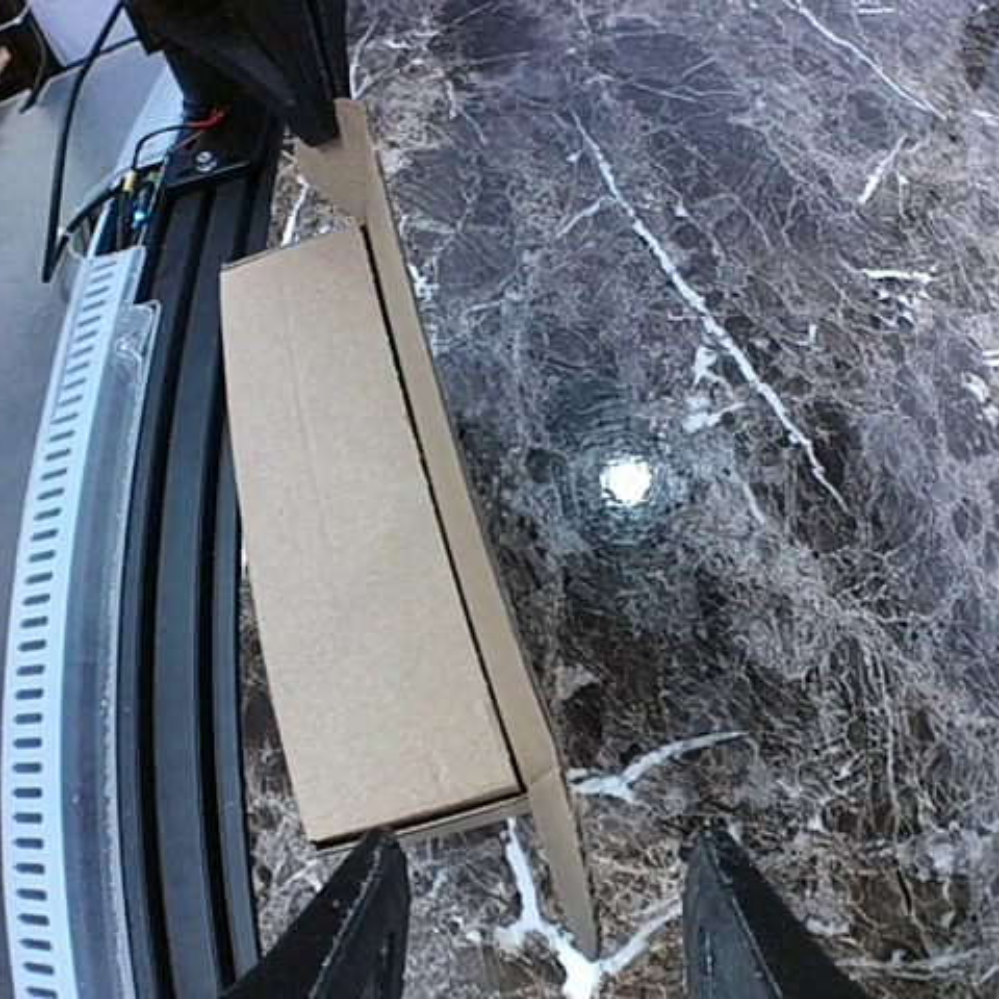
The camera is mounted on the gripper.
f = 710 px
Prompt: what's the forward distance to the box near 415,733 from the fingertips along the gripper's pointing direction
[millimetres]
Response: 47

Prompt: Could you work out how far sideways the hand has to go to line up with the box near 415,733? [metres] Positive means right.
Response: -0.029

